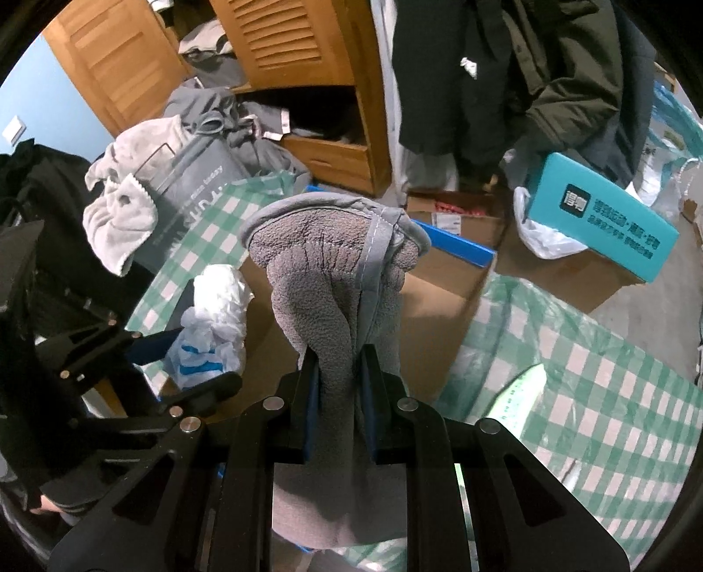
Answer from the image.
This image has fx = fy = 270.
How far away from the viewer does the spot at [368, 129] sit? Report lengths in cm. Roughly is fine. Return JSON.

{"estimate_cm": 65}

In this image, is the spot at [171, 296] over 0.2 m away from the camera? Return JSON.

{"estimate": true}

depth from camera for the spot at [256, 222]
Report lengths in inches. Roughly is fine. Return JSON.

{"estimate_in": 4}

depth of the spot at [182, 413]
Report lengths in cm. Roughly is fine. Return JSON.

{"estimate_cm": 11}

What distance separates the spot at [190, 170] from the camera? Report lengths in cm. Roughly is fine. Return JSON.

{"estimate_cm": 47}

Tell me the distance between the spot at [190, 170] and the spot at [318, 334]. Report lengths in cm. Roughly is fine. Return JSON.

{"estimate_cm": 55}

